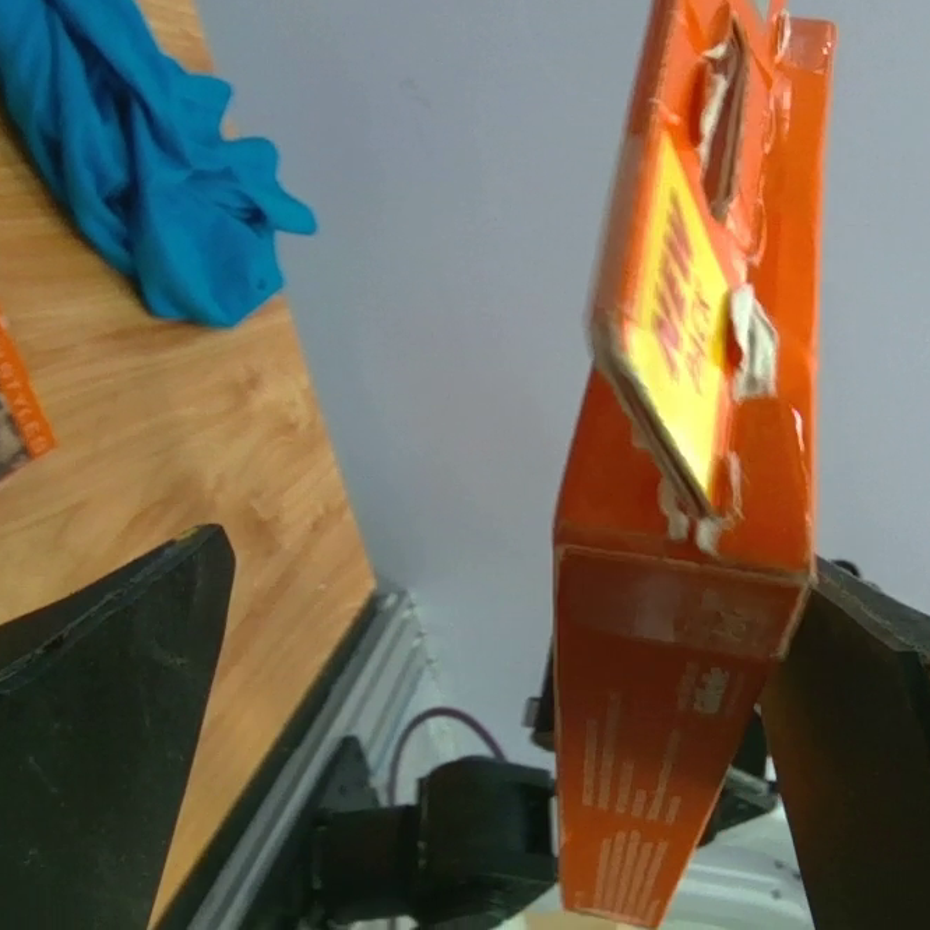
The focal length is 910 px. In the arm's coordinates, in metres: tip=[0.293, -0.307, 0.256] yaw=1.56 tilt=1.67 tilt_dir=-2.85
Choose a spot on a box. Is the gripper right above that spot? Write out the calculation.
Box: at (690, 365)
Spot straight below the gripper: left of the image
Error right in the image ≈ -0.048 m (measured in the arm's xy plane; from this camera angle, the point appears right of the landing spot)
Error up in the image ≈ -0.042 m
Image right, in the arm's axes = (cos(yaw), sin(yaw)) = (cos(1.56), sin(1.56)) = (0.011, 1.000)
Image up, in the arm's axes = (-sin(yaw), cos(yaw)) = (-1.000, 0.011)
Move = error right × image right + error up × image up = -0.048 × (0.011, 1.000) + (-0.042) × (-1.000, 0.011) = (0.041, -0.048) m
New position = tip + move = (0.293, -0.307) + (0.041, -0.048) = (0.334, -0.355) m
Distance to move = √(0.041² + (-0.048)²) = 0.063 m
Lined up (within 0.02 m)? 0.063 ≥ 0.02, so no
